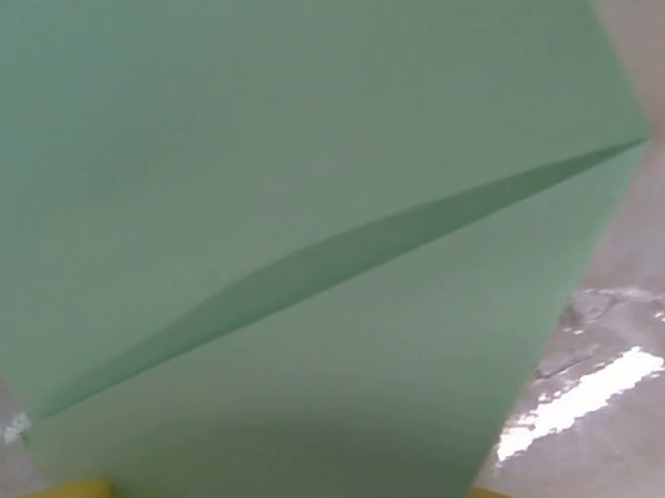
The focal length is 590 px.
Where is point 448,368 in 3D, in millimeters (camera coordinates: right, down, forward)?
(16, 17, 83)

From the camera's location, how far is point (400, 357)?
8.3 cm

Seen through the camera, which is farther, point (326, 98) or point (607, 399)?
point (607, 399)

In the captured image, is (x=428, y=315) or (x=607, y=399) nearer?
(x=428, y=315)

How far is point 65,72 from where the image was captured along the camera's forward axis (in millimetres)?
91

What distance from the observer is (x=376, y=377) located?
0.083 metres

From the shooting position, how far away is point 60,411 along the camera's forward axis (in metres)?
0.095

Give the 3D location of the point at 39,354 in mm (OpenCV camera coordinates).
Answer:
(-52, 19, 98)

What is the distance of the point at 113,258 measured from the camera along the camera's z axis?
92 millimetres

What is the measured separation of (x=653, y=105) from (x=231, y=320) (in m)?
0.079

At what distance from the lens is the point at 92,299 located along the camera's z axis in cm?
9.4

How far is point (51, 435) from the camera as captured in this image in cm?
9.4

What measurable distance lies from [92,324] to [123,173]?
0.026m

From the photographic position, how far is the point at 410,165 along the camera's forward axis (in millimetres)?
88

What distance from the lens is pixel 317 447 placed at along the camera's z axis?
8.5 centimetres

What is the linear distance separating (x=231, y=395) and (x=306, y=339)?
1.4cm

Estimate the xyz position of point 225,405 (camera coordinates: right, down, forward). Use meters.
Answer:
(-0.016, 0.023, 0.086)

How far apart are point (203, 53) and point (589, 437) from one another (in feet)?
0.304

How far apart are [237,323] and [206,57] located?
0.040m
